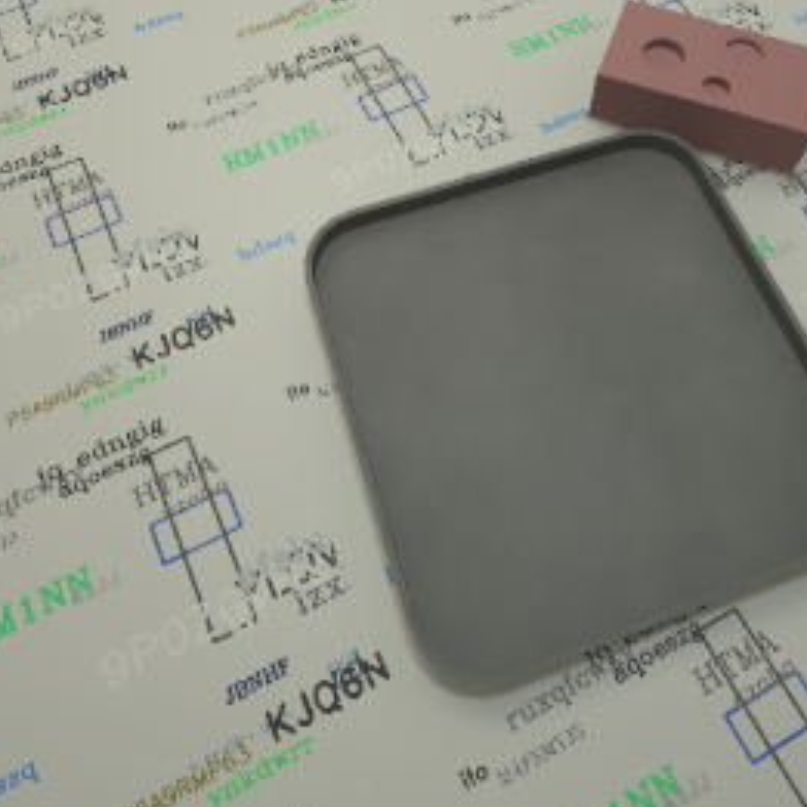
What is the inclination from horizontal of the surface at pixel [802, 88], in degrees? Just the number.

0

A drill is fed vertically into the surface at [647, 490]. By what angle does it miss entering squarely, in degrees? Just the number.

0

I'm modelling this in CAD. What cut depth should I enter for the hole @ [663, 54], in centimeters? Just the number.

0.6

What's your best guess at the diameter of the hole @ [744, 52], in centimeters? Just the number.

2.0

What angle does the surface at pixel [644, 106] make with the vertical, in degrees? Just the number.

1

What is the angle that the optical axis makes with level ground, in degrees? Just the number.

70

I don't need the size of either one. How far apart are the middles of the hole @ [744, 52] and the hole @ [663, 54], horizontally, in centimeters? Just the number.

4.2

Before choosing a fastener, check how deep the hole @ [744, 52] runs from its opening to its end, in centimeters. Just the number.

0.3

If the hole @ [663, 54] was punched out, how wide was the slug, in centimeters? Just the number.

2.2

